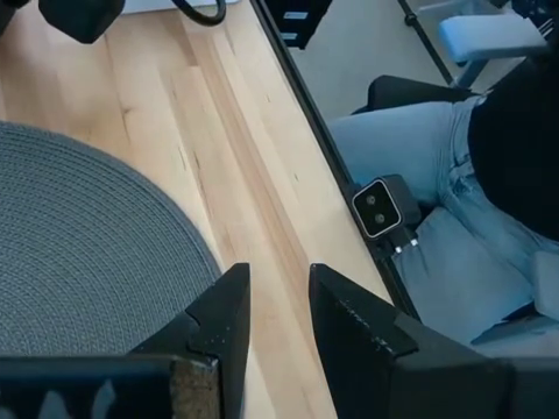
How much distance separates the camera from point <190, 345>? (Unit: millimetres) Answer in JSON. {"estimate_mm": 60}
nearer the camera? point <76, 375> or point <361, 59>
Answer in JSON. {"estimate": "point <76, 375>"}
From this vantage point, how far off is point <390, 241>? (Unit: millimetres) Answer in JSON. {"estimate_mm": 350}
Between point <266, 249> and point <409, 57>, what's closest to the camera? Answer in JSON. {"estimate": "point <266, 249>"}
What's the distance to point <263, 54> from the camera position? (Unit: millimetres) Answer in JSON. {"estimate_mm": 429}
What is the distance between point <263, 54> and point <76, 375>, measured point to point? (Unit: millimetres) Answer in JSON. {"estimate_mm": 440}
